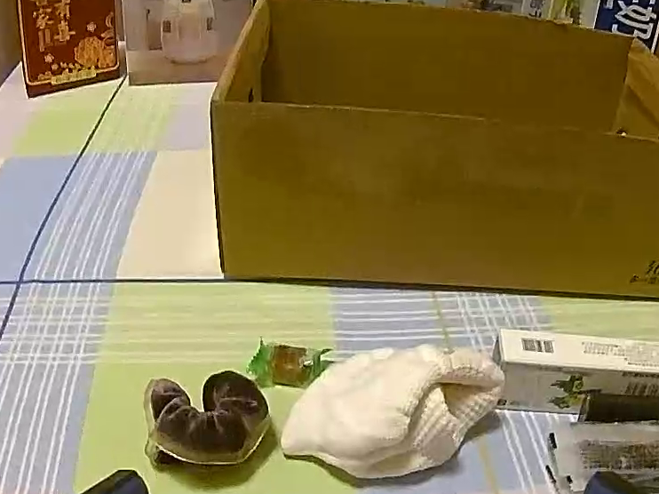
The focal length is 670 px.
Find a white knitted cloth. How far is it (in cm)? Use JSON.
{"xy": [386, 411], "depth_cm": 30.4}
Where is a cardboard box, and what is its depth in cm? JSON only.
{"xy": [382, 143], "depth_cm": 36.8}
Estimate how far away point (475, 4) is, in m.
0.68
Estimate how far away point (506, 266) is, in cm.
43.5
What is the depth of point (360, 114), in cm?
35.5
